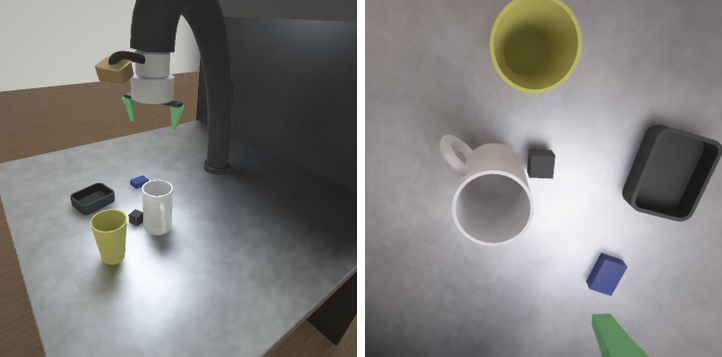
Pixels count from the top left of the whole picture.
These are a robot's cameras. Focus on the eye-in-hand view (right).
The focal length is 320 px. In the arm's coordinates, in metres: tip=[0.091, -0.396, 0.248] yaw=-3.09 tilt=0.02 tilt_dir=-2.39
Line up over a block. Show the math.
Block: at (540, 163)
Where the gripper would land: (489, 153)
Offset right in the picture ~ 0.057 m
Offset up in the picture ~ -0.008 m
Picture right, in the arm's axes = (cos(yaw), sin(yaw)) = (cos(-3.09), sin(-3.09)) = (-0.999, -0.052)
Picture up, in the arm's axes = (-sin(yaw), cos(yaw)) = (0.052, -0.999)
Move = offset right * picture right + offset up * picture up = 0.057 * (-0.999, -0.052) + (-0.008) * (0.052, -0.999) = (-0.057, 0.005) m
Target = tip + move = (0.091, -0.396) + (-0.057, 0.005) = (0.034, -0.391) m
Length of the move = sqrt((-0.057)**2 + 0.005**2) = 0.057 m
Lined up before the move (within 0.02 m)? 0.057 >= 0.02, so no
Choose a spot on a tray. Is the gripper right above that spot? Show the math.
Tray: at (670, 172)
Where the gripper would land: (489, 153)
Offset right in the picture ~ 0.217 m
Offset up in the picture ~ -0.029 m
Picture right, in the arm's axes = (cos(yaw), sin(yaw)) = (cos(-3.09), sin(-3.09)) = (-0.999, -0.052)
Picture up, in the arm's axes = (-sin(yaw), cos(yaw)) = (0.052, -0.999)
Move = offset right * picture right + offset up * picture up = 0.217 * (-0.999, -0.052) + (-0.029) * (0.052, -0.999) = (-0.218, 0.018) m
Target = tip + move = (0.091, -0.396) + (-0.218, 0.018) = (-0.127, -0.378) m
Length of the move = sqrt((-0.218)**2 + 0.018**2) = 0.219 m
Lined up (within 0.02 m)? 0.219 >= 0.02, so no
